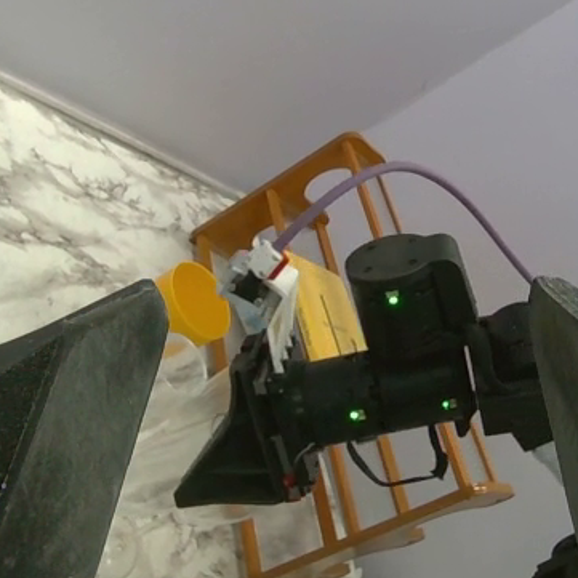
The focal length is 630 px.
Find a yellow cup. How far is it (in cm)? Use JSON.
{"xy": [200, 316], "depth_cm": 62.2}
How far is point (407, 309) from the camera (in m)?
0.366
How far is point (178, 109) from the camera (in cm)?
95.7
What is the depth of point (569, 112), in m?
0.989
